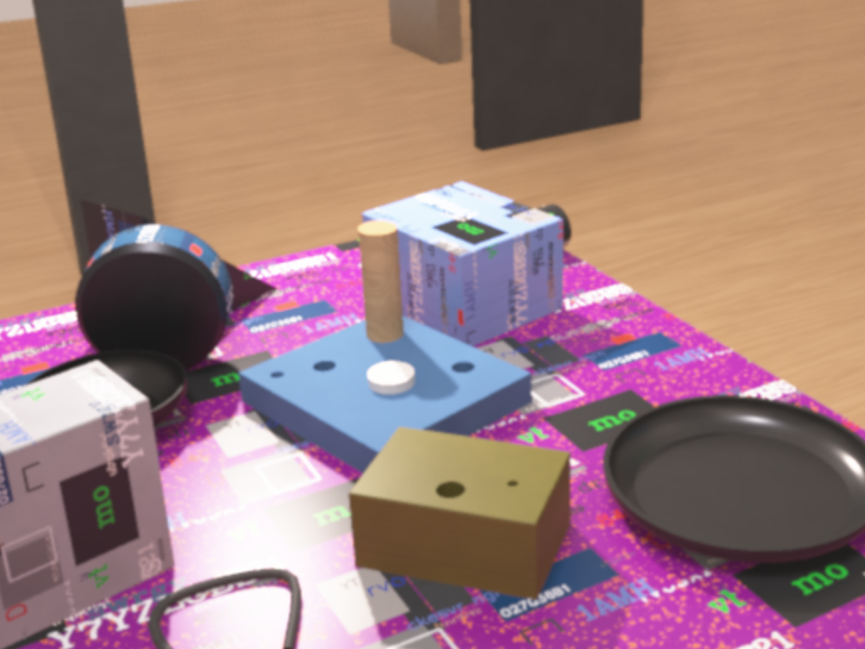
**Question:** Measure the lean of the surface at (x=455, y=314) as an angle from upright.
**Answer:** 0°

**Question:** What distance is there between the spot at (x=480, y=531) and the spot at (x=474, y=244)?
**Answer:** 242 millimeters

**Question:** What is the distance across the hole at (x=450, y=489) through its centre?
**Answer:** 13 millimeters

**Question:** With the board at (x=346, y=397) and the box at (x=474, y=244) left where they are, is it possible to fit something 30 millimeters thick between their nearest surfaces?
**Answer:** nope

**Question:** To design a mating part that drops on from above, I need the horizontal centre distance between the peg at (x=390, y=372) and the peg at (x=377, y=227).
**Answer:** 59 millimeters

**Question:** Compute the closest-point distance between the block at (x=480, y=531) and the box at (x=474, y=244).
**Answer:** 153 millimeters

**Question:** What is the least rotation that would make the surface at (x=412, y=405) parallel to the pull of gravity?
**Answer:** 90°

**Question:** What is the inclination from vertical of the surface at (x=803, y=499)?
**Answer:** 90°

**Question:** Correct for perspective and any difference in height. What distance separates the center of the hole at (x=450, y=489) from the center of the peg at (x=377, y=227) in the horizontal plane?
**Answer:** 199 millimeters

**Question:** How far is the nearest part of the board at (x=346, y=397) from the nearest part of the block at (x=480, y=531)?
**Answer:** 15 millimeters

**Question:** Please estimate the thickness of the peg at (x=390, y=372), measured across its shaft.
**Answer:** 25 millimeters

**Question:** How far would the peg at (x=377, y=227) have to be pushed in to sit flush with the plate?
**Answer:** 68 millimeters

